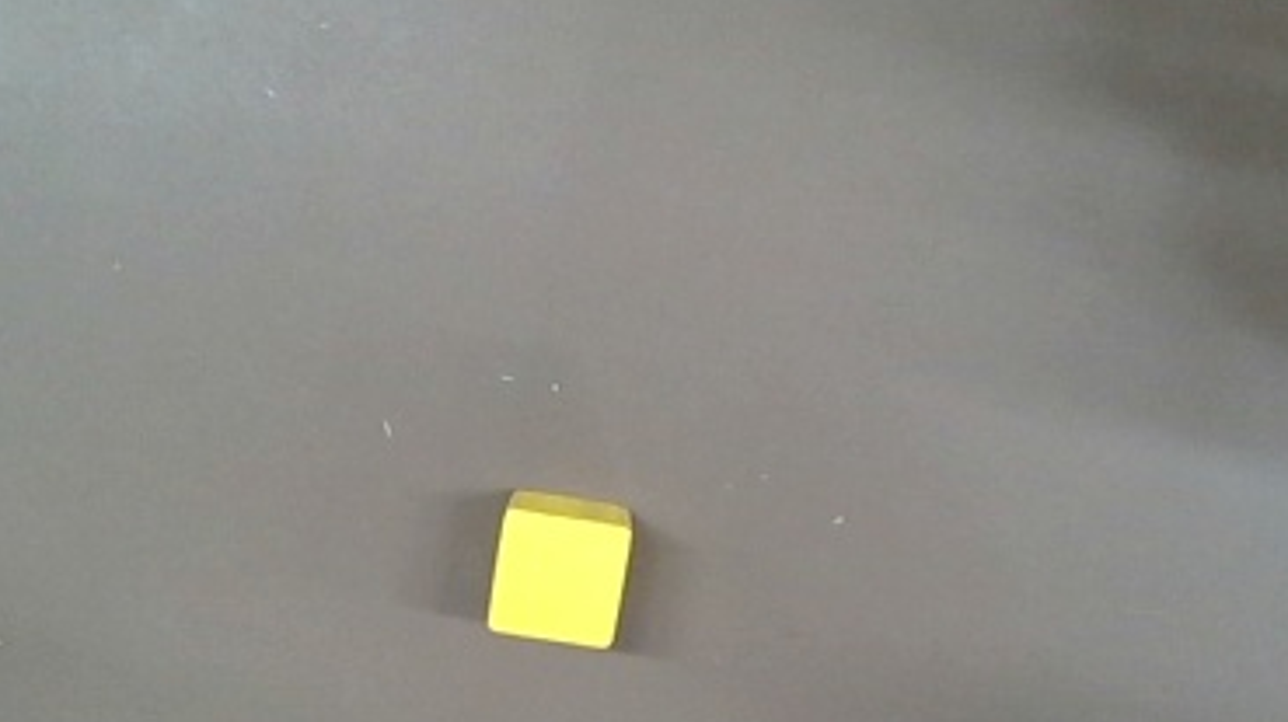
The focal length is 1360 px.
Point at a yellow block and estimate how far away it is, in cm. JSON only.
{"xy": [560, 563], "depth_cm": 52.2}
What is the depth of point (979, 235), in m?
0.551
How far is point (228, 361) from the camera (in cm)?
56.0
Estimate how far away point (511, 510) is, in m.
0.521
